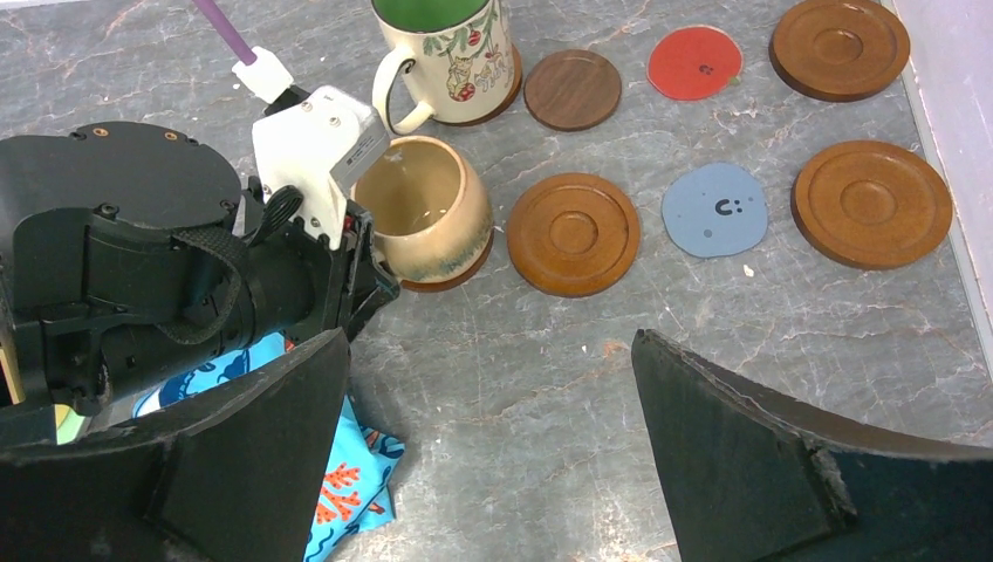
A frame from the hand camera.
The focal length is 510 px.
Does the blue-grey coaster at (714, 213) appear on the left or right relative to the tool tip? Going by the photo, right.
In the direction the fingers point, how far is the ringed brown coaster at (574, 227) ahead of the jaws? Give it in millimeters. The ringed brown coaster at (574, 227) is 222 millimeters ahead.
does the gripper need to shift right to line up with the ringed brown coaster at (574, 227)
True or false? True
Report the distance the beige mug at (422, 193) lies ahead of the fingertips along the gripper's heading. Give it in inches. 9.3 inches from the fingertips.
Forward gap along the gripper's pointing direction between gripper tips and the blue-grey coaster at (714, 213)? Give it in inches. I'd say 8.9 inches.
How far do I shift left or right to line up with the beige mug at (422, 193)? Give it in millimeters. Looks like 57 millimeters to the left.
